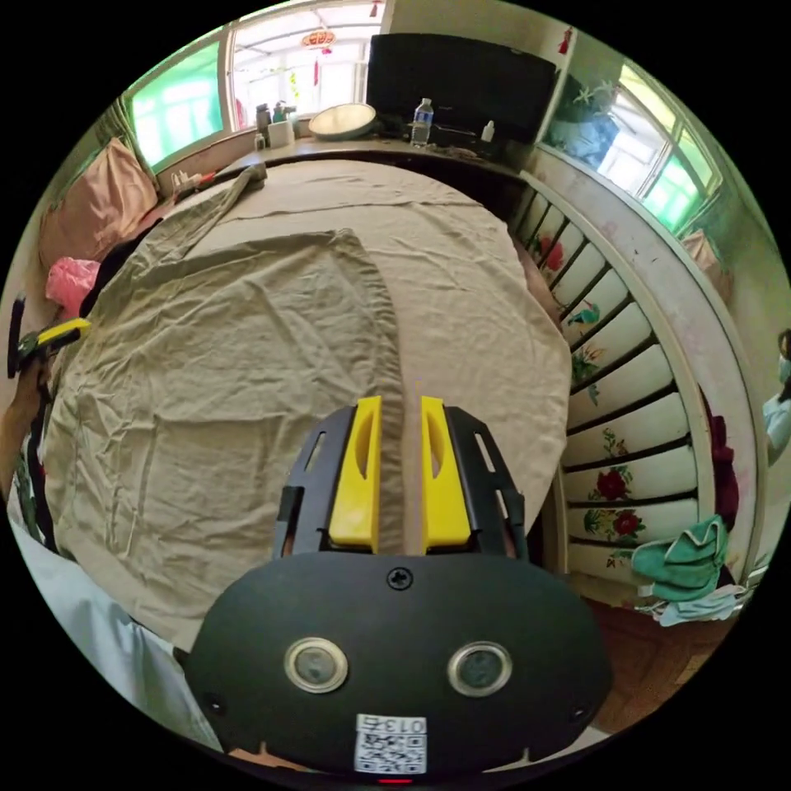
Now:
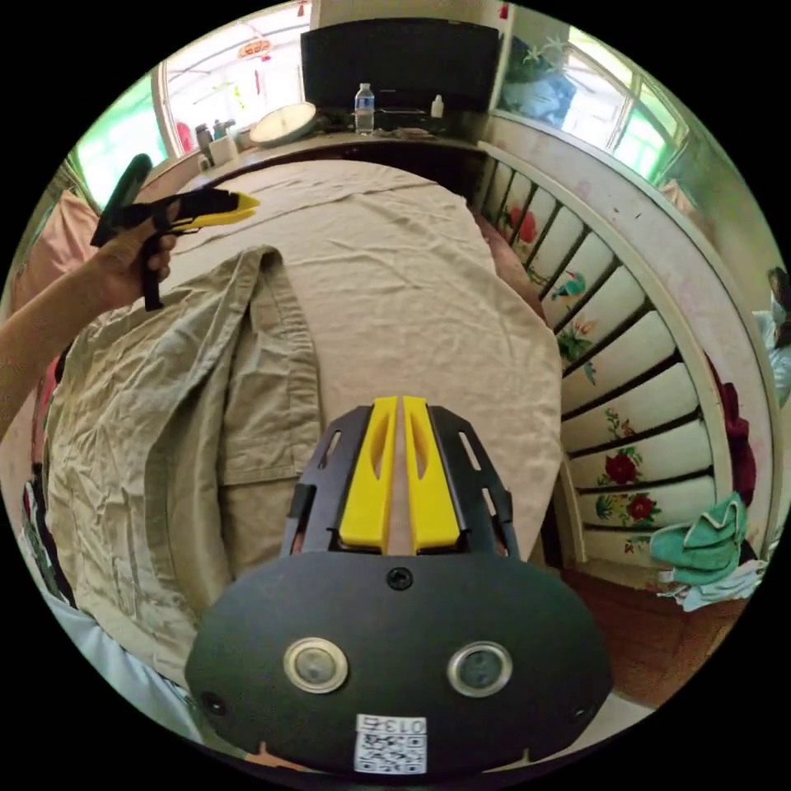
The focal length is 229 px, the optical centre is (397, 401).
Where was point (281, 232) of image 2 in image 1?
[347, 221]
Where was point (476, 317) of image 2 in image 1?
[508, 321]
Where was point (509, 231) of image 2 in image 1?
[538, 257]
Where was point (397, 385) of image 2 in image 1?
[445, 360]
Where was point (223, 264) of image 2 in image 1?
[297, 235]
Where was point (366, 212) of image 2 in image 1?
[422, 220]
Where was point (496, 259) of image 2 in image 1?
[528, 279]
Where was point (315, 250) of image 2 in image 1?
[380, 242]
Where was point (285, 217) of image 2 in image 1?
[350, 209]
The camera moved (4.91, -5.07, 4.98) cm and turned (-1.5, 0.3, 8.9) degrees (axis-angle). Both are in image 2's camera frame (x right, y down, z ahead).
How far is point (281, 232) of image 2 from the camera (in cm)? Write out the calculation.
Match in image 1: (347, 221)
Lens distortion: too large to triangulate
Depth by eye ≈ 31.1 cm
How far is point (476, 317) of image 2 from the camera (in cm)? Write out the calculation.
Match in image 1: (508, 321)
Lens distortion: too large to triangulate
Depth by eye ≈ 25.7 cm
